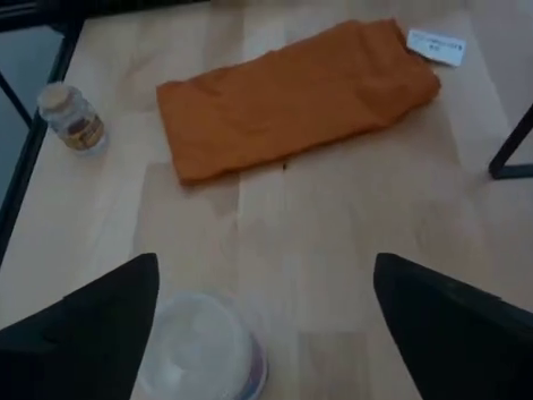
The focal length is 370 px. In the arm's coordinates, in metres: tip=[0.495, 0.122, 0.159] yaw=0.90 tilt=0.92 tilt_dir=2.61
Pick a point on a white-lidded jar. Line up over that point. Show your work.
White-lidded jar: at (68, 113)
Where the gripper would land: (290, 356)
Error right in the image ≈ -0.174 m
Error up in the image ≈ 0.192 m
Image right, in the arm's axes = (cos(yaw), sin(yaw)) = (cos(0.90), sin(0.90)) = (0.622, 0.783)
Image up, in the arm's axes = (-sin(yaw), cos(yaw)) = (-0.783, 0.622)
Move = error right × image right + error up × image up = -0.174 × (0.622, 0.783) + 0.192 × (-0.783, 0.622) = (-0.259, -0.017) m
New position = tip + move = (0.495, 0.122) + (-0.259, -0.017) = (0.236, 0.105) m
Distance to move = √((-0.259)² + (-0.017)²) = 0.260 m
Lined up before the move (within 0.02 m)? 0.260 ≥ 0.02, so no
